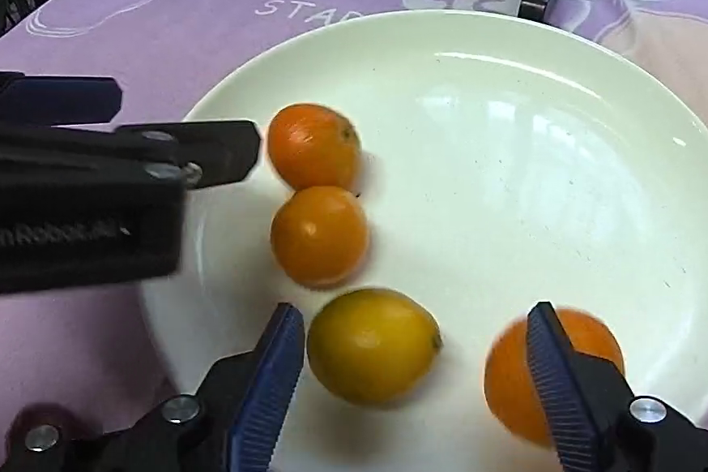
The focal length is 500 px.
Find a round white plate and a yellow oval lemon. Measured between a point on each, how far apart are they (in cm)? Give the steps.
Round white plate: pixel (576, 136), depth ≈ 24.1 cm
Yellow oval lemon: pixel (374, 346), depth ≈ 13.7 cm
Offset across the image ≈ 11.6 cm
Depth offset = 24.1 - 13.7 = 10.4 cm
Distance = sqrt(offset across the image^2 + depth offset^2) = sqrt(11.6^2 + 10.4^2) = 15.6 cm
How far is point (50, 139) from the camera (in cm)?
7.4
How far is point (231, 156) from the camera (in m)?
0.132
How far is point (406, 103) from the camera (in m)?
0.259
